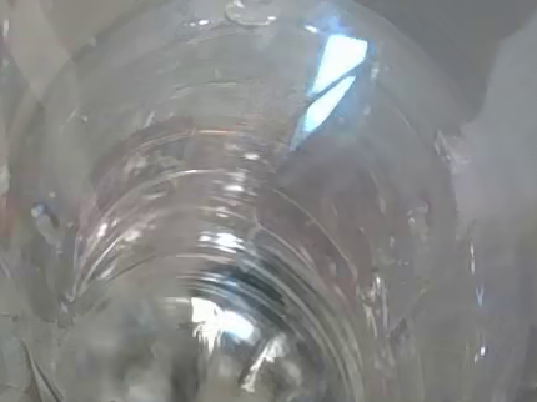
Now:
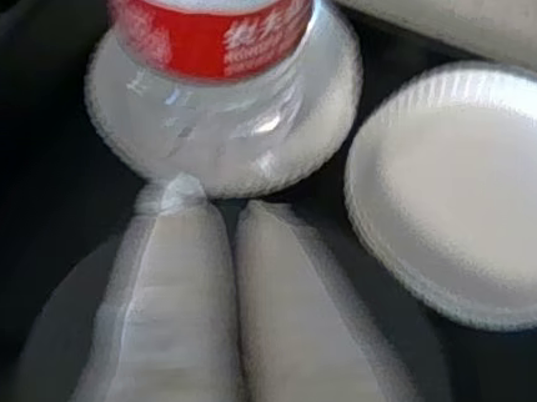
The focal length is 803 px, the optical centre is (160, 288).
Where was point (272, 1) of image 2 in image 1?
out of view
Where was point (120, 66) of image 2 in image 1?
out of view
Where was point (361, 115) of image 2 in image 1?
out of view
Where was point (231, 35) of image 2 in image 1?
out of view
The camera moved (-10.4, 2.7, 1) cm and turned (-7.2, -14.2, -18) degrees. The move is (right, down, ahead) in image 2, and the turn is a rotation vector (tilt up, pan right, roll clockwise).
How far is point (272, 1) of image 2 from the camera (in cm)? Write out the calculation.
In image 1: out of view, so can't triangulate
Depth ≈ 21.3 cm
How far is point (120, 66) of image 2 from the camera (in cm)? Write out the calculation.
In image 1: out of view, so can't triangulate
Depth ≈ 28.4 cm
